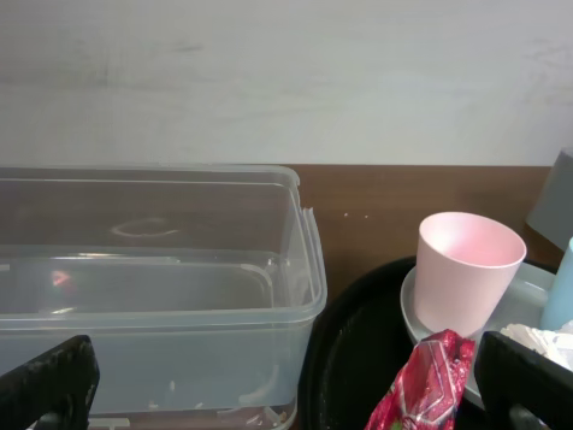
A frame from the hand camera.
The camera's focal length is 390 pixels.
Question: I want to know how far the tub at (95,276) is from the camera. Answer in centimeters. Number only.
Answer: 36.3

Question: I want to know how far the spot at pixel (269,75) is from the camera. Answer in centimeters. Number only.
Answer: 56.3

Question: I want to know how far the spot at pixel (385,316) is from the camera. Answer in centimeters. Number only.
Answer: 34.3

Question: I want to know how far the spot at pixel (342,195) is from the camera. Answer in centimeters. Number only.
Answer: 54.6

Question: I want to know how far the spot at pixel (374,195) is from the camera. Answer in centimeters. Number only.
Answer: 55.3

